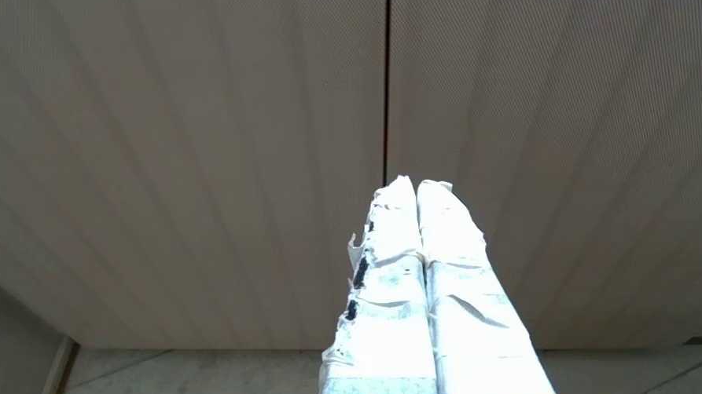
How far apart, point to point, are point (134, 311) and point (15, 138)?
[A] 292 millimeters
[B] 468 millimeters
[A]
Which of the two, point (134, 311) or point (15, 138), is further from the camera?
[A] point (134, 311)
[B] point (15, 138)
[A]
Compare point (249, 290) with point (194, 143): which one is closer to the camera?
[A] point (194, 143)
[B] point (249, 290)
[A]
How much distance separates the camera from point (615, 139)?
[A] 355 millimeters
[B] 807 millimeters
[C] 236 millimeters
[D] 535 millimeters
[A]
